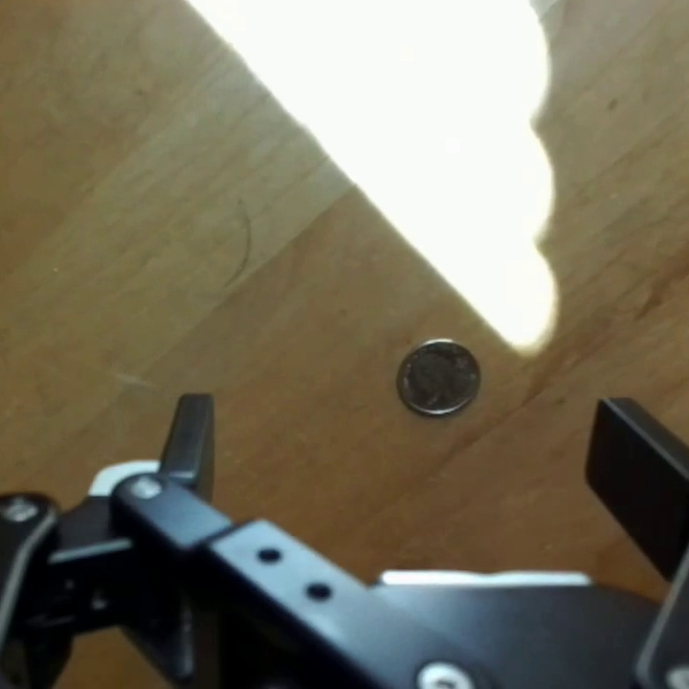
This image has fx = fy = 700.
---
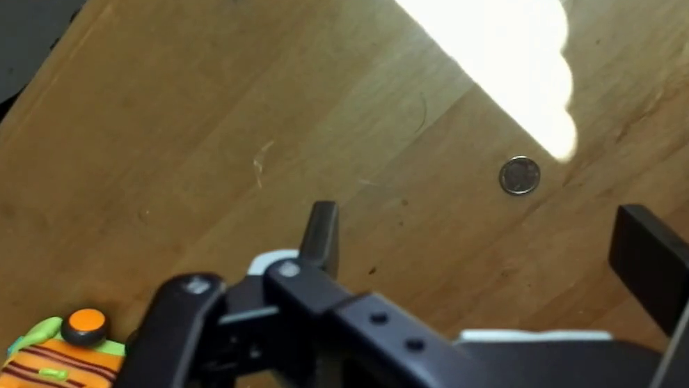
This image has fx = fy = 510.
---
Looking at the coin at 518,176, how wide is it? 2.5 centimeters
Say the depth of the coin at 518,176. 30.9 centimeters
